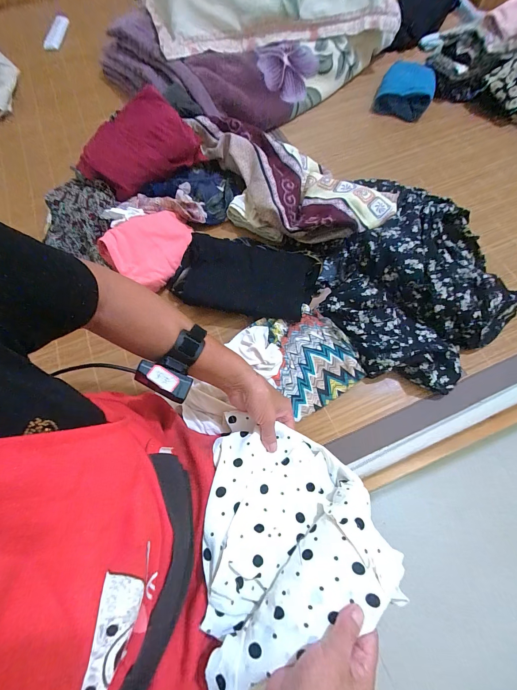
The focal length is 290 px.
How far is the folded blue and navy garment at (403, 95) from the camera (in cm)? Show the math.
Endpoints: (416, 62), (398, 119)
Real size ≈ 17.6 cm
Size in pixels = sqrt((416 - 398)^2 + (119 - 62)^2) = 60 px
Depth = focal length * real size / size in pixels = 290 * 17.6 / 60 = 85.1 cm
